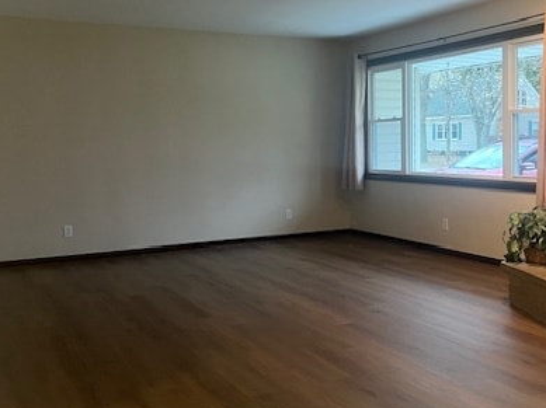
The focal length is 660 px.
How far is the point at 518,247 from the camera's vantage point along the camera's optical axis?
464cm

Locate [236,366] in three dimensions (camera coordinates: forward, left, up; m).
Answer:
(3.56, 0.19, -0.87)

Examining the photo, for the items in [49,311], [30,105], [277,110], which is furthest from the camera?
[277,110]

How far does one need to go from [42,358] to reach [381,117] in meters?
5.08

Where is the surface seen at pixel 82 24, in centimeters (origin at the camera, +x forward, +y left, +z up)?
(669, 189, 179)

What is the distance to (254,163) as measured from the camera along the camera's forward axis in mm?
7704

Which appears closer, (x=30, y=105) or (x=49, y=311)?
(x=49, y=311)

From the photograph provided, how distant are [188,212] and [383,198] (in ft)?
7.41

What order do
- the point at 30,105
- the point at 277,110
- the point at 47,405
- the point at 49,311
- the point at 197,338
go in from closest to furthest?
1. the point at 47,405
2. the point at 197,338
3. the point at 49,311
4. the point at 30,105
5. the point at 277,110

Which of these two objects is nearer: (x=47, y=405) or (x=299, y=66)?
(x=47, y=405)

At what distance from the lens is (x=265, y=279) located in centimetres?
568

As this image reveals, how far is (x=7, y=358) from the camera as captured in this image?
383cm

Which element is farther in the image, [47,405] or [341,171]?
[341,171]

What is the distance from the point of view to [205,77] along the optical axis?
7.32 m

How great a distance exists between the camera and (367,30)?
7.28m

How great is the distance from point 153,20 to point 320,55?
7.39ft

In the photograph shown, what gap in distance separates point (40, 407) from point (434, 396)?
182cm

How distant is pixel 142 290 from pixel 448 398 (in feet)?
9.92

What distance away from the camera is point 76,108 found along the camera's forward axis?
22.2 ft

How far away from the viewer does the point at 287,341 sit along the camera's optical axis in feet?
13.0

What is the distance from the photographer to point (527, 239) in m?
4.56

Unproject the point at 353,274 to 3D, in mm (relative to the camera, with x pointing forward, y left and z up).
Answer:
(5851, -718, -627)

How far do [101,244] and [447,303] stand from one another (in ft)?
12.6
